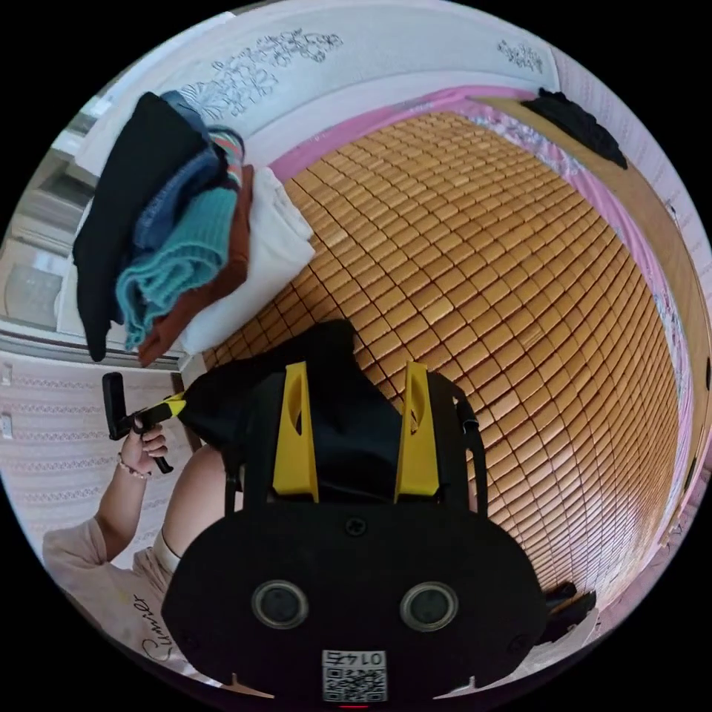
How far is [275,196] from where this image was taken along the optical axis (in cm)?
21.7

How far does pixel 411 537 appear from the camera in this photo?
0.04 m

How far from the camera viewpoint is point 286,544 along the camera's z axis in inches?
1.55

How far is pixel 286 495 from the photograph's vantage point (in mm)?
58

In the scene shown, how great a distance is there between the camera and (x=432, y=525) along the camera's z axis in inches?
1.70

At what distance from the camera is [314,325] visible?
0.893 feet

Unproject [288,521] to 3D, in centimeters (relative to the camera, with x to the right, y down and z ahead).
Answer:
(-1.8, 4.2, 4.4)

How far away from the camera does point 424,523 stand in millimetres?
44

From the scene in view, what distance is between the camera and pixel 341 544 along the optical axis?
0.132 ft

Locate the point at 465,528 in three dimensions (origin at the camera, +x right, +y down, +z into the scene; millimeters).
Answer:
(29, 44, 42)

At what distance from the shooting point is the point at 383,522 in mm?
45
